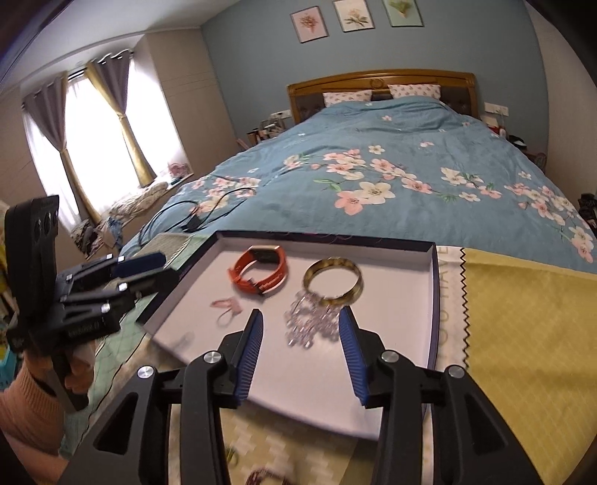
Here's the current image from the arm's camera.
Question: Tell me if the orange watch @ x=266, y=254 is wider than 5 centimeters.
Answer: Yes

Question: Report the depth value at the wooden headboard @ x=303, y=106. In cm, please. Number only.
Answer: 191.8

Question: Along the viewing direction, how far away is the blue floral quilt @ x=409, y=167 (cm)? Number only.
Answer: 63.7

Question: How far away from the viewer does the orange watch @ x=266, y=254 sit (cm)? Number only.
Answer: 27.8

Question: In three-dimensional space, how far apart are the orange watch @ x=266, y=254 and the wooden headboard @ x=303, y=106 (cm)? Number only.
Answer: 222.4

